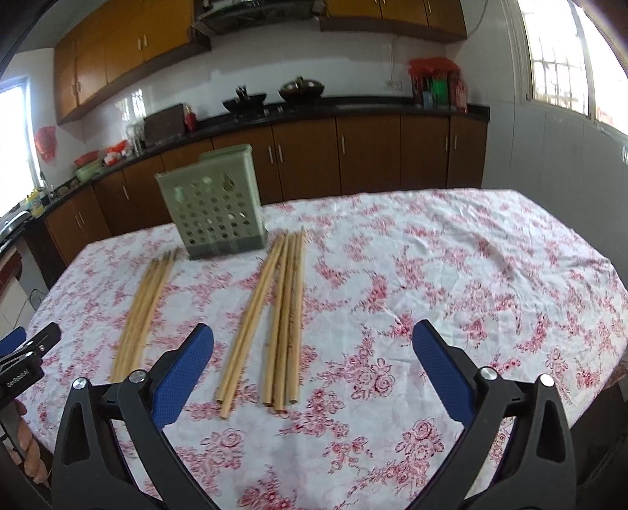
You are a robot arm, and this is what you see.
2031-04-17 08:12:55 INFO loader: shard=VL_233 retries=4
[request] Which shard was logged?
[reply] VL_233
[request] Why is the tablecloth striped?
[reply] It isn't striped; it has a floral pattern.
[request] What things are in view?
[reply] A green perforated basket, thin wooden sticks, a floral tablecloth, brown cabinets, a dark countertop, pans, windows and gripper jaws with blue pads.
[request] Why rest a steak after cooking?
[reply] So it keeps its juices.
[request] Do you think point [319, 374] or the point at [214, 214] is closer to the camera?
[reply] Point [319, 374]
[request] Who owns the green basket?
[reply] Can't tell from the photo.
